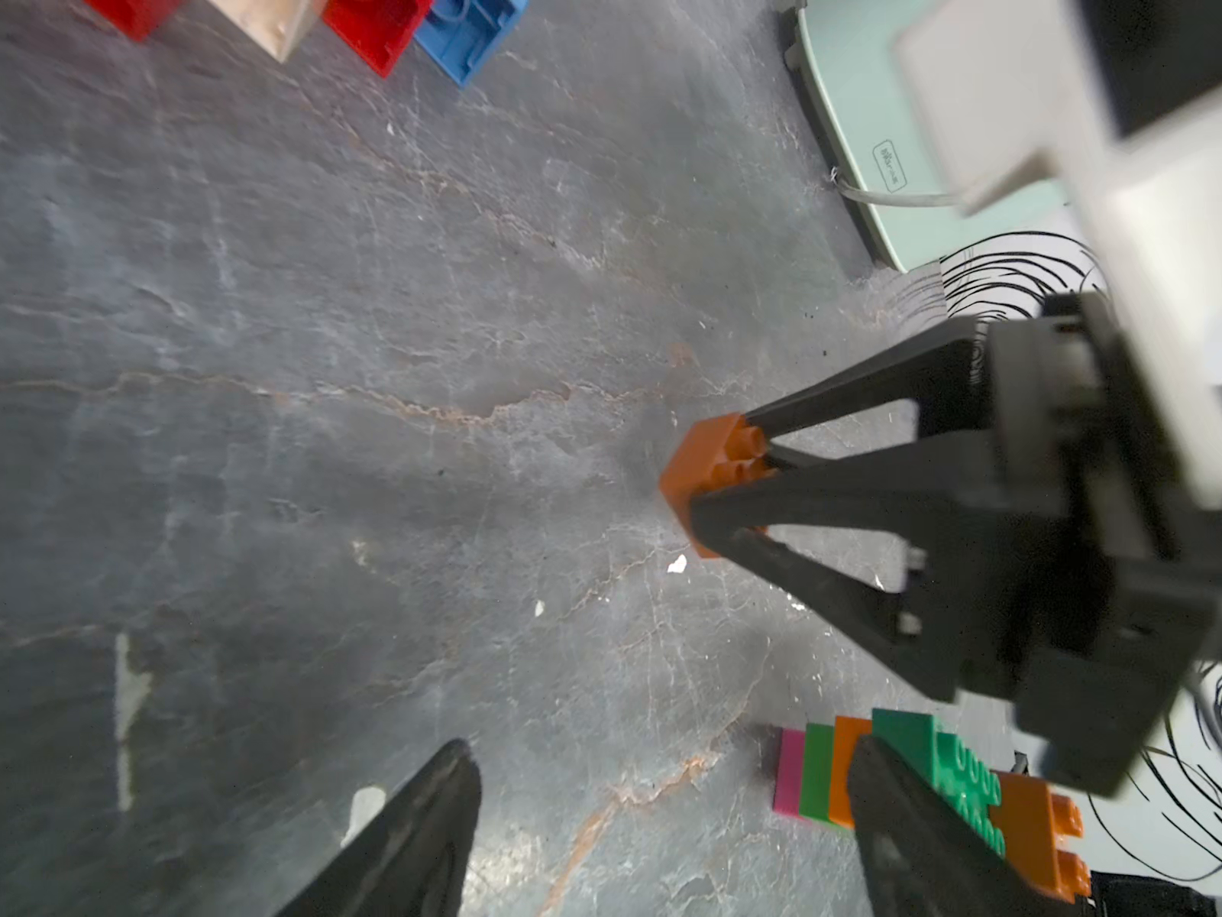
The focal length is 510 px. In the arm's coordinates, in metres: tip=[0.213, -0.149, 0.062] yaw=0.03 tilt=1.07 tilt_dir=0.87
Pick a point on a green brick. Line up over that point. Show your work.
Green brick: at (821, 733)
Going straight down, the gripper lands at: (491, 715)
Error right in the image ≈ 0.127 m
Error up in the image ≈ -0.022 m
Image right, in the arm's axes = (cos(yaw), sin(yaw)) = (cos(0.03), sin(0.03)) = (1.000, 0.030)
Image up, in the arm's axes = (-sin(yaw), cos(yaw)) = (-0.030, 1.000)
Move = error right × image right + error up × image up = 0.127 × (1.000, 0.030) + (-0.022) × (-0.030, 1.000) = (0.128, -0.018) m
New position = tip + move = (0.213, -0.149) + (0.128, -0.018) = (0.341, -0.167) m
Length of the move = √(0.128² + (-0.018)²) = 0.129 m
Lined up already (within 0.02 m)? 0.129 ≥ 0.02, so no
